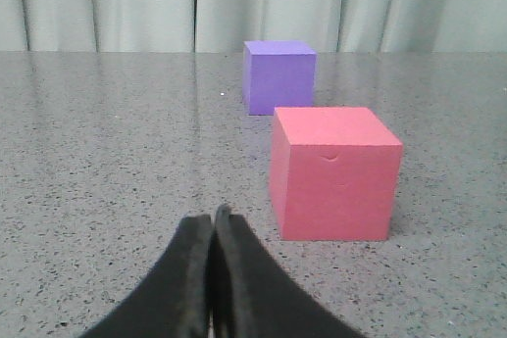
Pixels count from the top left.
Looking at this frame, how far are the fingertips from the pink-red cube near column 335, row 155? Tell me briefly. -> Estimated at 0.156m.
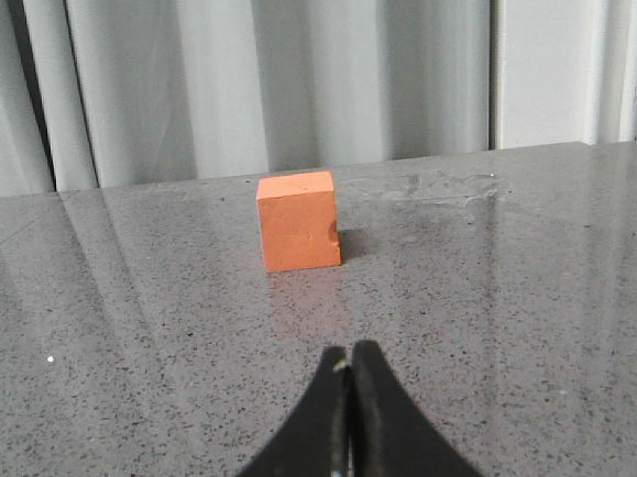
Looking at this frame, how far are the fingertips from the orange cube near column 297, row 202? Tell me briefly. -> Estimated at 0.285m.
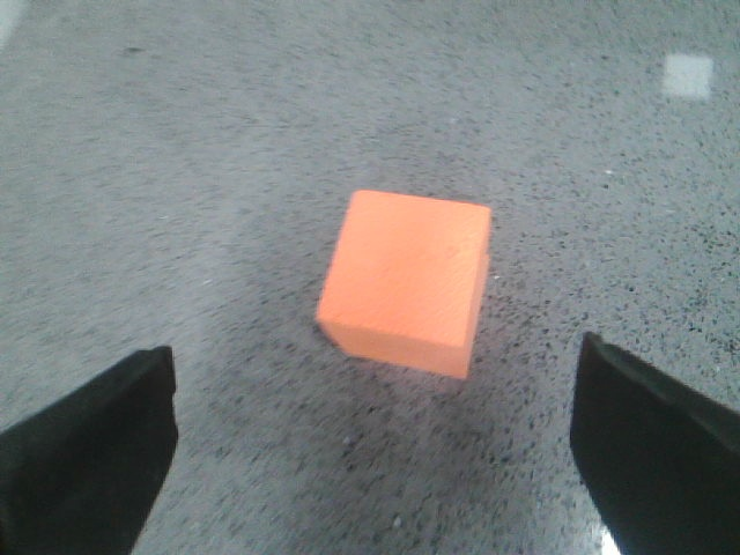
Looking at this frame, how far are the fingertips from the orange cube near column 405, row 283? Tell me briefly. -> Estimated at 0.107m.
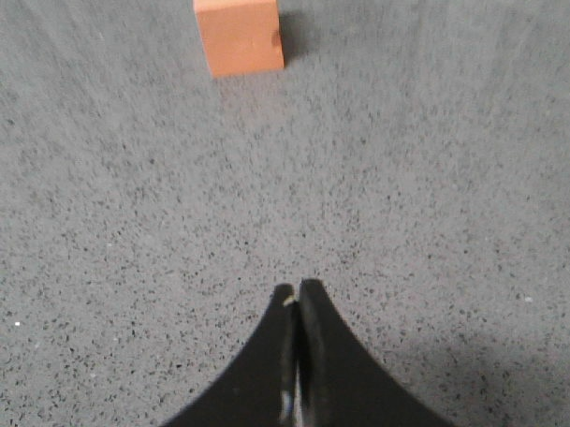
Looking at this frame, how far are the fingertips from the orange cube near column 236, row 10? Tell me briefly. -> Estimated at 0.261m.
